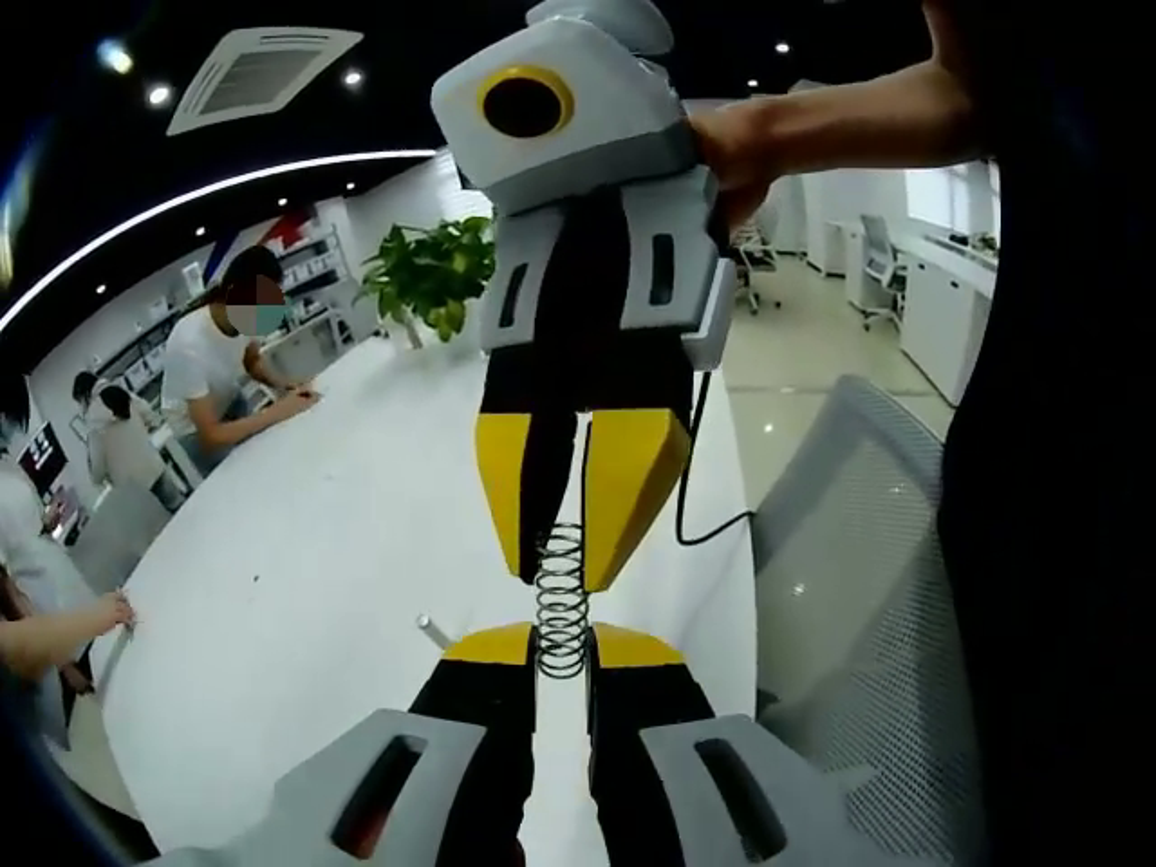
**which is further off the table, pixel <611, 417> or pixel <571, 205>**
Pixel <571, 205>

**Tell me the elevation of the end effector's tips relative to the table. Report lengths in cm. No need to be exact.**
16 centimeters

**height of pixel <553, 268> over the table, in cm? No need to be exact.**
26 centimeters

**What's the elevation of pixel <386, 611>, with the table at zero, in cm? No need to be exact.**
0 centimeters

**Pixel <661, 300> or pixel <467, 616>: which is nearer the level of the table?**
Pixel <467, 616>

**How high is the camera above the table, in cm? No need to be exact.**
28 centimeters

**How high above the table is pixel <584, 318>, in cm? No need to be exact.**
24 centimeters

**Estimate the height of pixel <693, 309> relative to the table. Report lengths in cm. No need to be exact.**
25 centimeters

